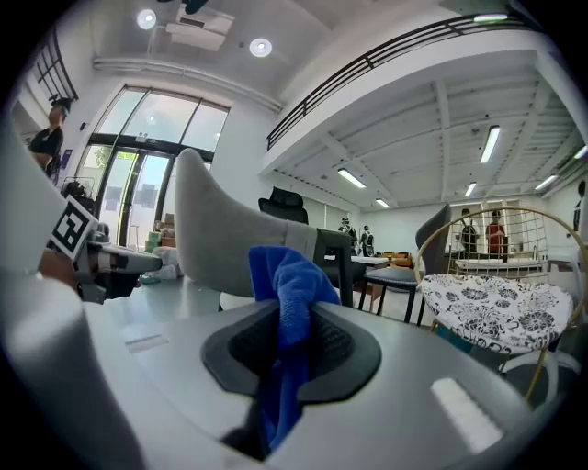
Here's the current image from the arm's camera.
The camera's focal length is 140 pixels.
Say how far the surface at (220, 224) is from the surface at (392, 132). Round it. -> 3.0 meters
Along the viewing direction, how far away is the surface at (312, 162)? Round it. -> 3.2 meters
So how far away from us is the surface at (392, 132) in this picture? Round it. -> 1.9 meters
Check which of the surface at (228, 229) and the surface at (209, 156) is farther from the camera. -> The surface at (209, 156)
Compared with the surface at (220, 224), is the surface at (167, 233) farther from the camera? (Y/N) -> Y
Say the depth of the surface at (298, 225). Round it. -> 0.2 meters
